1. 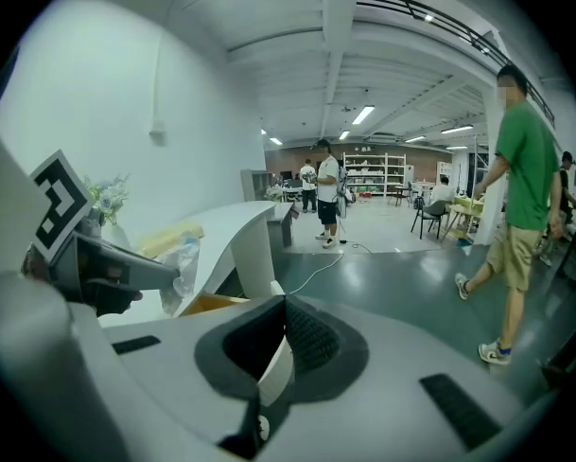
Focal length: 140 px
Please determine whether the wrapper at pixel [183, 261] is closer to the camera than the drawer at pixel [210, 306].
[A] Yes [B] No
[A] Yes

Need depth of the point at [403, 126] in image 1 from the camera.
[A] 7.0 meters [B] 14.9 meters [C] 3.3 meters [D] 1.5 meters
[C] 3.3 meters

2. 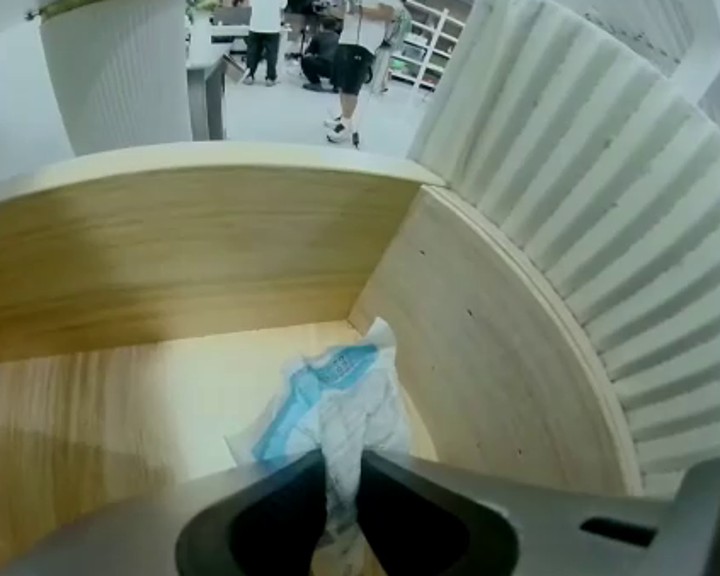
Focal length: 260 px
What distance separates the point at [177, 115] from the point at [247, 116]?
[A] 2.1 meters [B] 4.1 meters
[A] 2.1 meters

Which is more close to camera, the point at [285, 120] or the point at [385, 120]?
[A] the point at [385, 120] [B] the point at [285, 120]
[B] the point at [285, 120]

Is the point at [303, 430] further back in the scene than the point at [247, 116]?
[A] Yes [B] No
[B] No

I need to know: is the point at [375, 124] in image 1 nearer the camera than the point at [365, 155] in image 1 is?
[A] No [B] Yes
[B] Yes

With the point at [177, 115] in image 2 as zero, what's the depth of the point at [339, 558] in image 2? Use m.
-0.4 meters

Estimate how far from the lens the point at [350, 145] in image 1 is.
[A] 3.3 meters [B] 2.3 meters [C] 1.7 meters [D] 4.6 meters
[D] 4.6 meters

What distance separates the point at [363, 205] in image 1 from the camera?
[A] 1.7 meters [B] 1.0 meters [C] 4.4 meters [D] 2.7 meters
[C] 4.4 meters

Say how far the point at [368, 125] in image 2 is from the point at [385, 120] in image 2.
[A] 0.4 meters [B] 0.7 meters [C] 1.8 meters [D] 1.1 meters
[A] 0.4 meters

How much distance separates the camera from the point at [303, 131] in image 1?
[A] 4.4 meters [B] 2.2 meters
[A] 4.4 meters

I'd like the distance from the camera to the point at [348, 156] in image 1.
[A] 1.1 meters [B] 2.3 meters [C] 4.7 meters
[C] 4.7 meters

